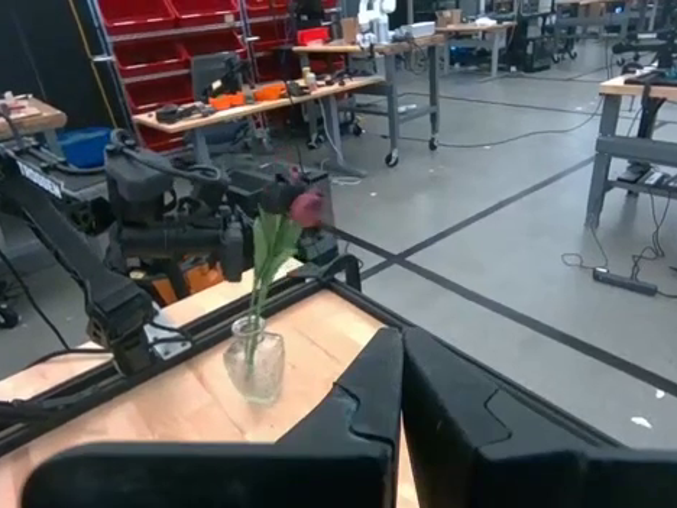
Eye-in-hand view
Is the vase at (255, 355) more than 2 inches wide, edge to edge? Yes.
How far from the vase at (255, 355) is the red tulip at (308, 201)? My estimate is 9.6 inches.
